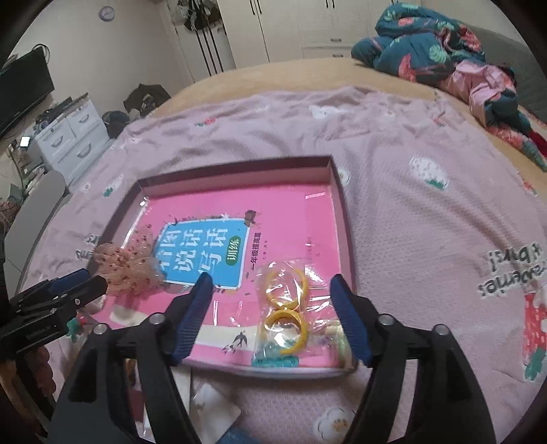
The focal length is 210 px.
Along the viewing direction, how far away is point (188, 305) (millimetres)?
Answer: 83 millimetres
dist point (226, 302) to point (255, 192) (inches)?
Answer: 5.7 inches
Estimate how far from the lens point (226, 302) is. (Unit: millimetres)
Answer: 183 millimetres
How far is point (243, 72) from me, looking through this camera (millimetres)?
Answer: 1041 millimetres
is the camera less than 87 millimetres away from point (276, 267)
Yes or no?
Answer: No
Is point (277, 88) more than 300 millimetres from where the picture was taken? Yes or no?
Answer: Yes
